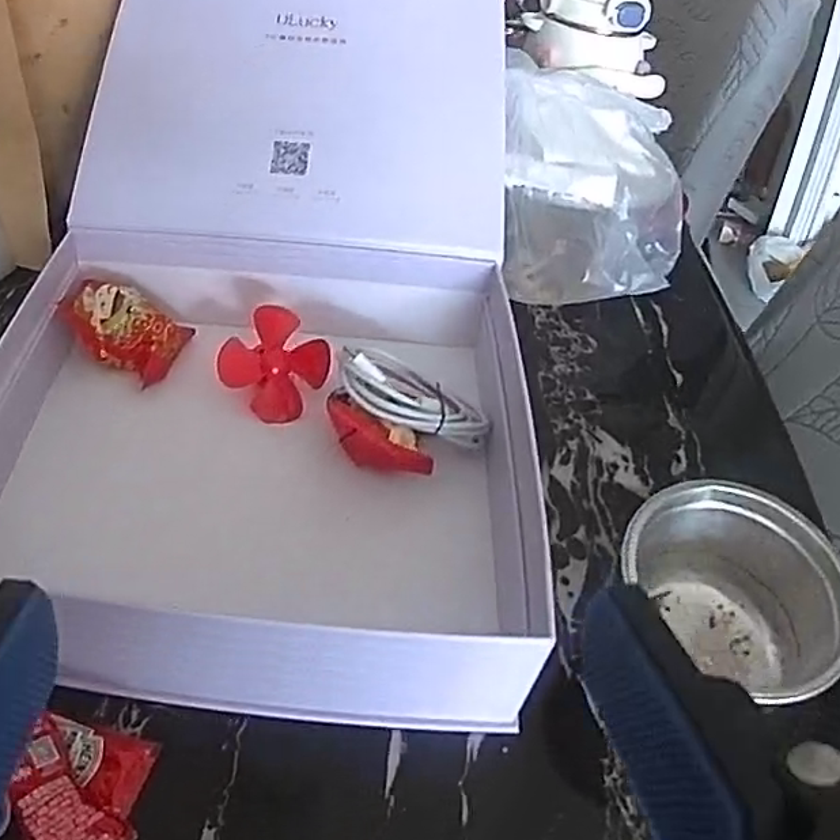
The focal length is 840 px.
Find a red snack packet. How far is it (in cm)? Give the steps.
Position in the image: (121, 329)
Endpoints: (69, 292), (171, 362)
Span in the image = √((171 − 69)² + (362 − 292)²) = 124 px
True span ≈ 6.2 cm
Distance from the camera = focal length × true span / span in the image = 840 × 6.2 / 124 = 42.0 cm
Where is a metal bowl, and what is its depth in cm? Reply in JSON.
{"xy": [748, 587], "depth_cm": 30.3}
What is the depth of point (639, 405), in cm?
42.1
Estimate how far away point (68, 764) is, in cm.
24.8
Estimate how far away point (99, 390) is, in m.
0.402
